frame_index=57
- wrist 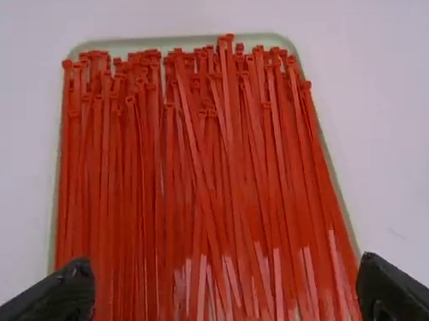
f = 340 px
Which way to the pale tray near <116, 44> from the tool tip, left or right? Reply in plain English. That's left.
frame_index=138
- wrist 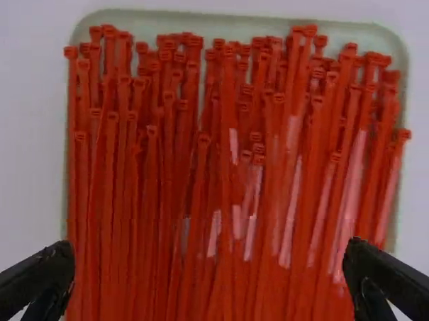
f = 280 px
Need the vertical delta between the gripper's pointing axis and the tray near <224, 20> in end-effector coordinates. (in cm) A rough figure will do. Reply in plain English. A correction of 7 centimetres up.
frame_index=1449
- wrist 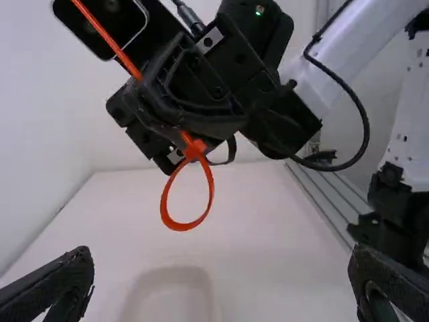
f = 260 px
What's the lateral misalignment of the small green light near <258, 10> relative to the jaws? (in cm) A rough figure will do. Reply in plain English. Probably 3 centimetres right.
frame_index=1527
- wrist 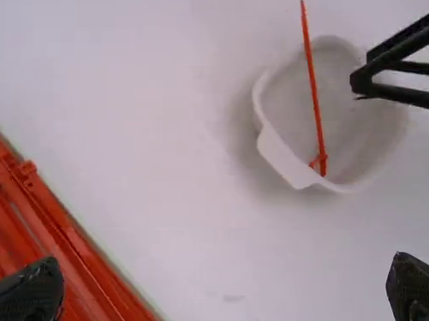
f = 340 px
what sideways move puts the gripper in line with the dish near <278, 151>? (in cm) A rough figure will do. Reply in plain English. Best guess: 4 centimetres right.
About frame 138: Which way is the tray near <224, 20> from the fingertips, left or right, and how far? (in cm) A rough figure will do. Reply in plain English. Roughly 1 centimetre right.
